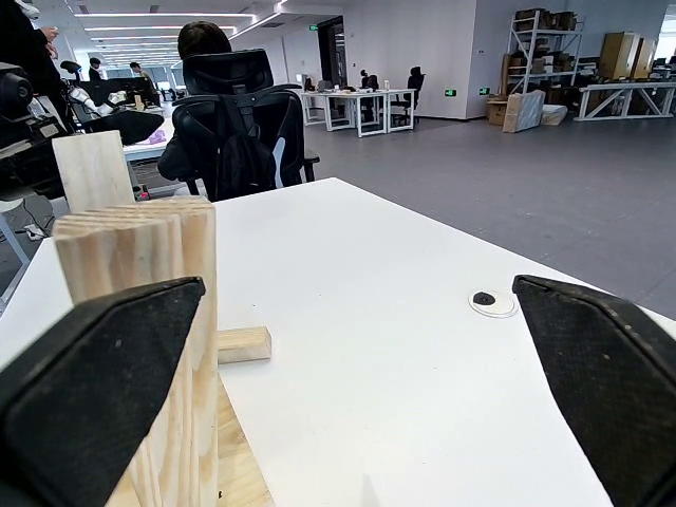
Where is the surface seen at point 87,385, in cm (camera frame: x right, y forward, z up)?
(-4.8, 5.8, -2.1)

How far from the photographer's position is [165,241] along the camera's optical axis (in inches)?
4.52

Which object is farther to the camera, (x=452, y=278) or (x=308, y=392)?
(x=452, y=278)

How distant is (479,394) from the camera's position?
31.0 centimetres

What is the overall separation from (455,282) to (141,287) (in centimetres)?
44.3

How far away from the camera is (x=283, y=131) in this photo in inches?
51.34

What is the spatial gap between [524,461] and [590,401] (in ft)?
0.786

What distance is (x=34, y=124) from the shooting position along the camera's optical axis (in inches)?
9.54

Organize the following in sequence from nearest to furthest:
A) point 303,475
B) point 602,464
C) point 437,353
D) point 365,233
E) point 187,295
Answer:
point 602,464 → point 187,295 → point 303,475 → point 437,353 → point 365,233

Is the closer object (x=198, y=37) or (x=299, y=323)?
(x=299, y=323)

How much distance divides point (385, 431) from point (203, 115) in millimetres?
1250

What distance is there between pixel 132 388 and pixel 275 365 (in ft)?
0.990

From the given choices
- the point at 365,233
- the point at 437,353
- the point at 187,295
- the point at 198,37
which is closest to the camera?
the point at 187,295

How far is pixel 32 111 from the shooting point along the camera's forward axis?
24.2 cm

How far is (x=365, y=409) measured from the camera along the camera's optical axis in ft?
1.000

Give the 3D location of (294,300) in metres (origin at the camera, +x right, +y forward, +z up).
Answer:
(-0.084, 0.463, -0.048)

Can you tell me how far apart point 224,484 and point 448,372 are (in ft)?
0.734

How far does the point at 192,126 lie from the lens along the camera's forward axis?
114.8 cm

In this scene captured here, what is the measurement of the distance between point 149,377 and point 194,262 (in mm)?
59

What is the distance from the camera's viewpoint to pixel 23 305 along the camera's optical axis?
1.597 ft

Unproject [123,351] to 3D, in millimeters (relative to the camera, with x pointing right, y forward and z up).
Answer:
(-48, 67, -17)

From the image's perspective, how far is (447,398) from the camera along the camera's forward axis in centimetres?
30.9

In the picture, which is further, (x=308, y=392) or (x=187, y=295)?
(x=308, y=392)
